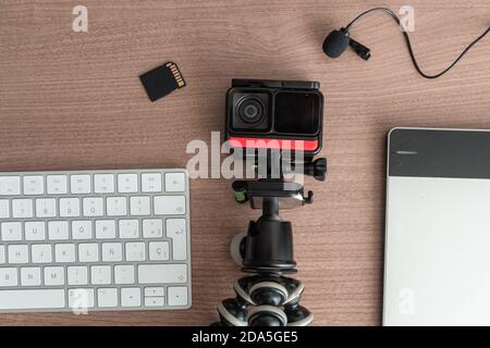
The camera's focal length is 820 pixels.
Input: Estimate the camera's range to pixel x=190, y=265.
Output: around 664 millimeters
Input: the depth at the red stripe on camera?
Output: around 636 millimeters
Input: Give the depth of the black tripod relative to the camera.
Output: around 616 millimeters
Input: Any idea how far the red stripe on camera at pixel x=273, y=144 is from the black sd memory card at pixel x=162, y=81?
Output: around 109 millimeters
Input: How far into the scene is pixel x=441, y=5, counting from the camera?
Output: around 670 millimeters
Input: Give me the depth of the keyboard key at pixel x=162, y=273.
Output: around 663 millimeters
Input: What's the camera's distance to the black sd memory card?
Output: around 670 millimeters
Input: Distance from camera to pixel x=350, y=45: does it exceed 400 millimeters? Reply YES or NO.
Output: YES
